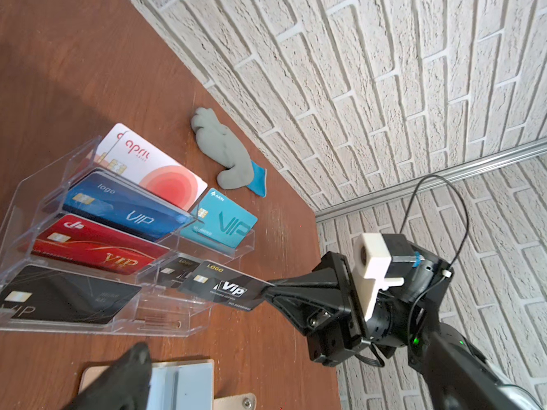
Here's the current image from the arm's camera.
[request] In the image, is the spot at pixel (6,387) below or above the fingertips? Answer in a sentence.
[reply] The spot at pixel (6,387) appears below the fingertips in the image.
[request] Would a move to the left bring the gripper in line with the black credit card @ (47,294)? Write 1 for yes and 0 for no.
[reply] 1
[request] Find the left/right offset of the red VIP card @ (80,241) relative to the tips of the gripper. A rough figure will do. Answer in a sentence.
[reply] Seen from the wrist camera, the red VIP card @ (80,241) is offset from the fingertips by 15 cm to the left.
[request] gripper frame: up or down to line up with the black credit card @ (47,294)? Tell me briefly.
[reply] Move the gripper down.
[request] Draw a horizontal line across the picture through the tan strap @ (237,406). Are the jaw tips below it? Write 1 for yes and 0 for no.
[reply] 0.
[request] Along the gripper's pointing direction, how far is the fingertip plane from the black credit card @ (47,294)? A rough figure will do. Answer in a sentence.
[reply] The fingertips would draw even with the black credit card @ (47,294) after a forward move of 9 cm.
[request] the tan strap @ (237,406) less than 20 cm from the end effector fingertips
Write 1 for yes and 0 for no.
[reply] 0
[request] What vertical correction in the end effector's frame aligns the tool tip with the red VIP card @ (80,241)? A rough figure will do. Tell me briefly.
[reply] Move the gripper 3 cm down.
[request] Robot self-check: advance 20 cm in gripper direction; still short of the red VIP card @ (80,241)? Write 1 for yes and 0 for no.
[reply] 0
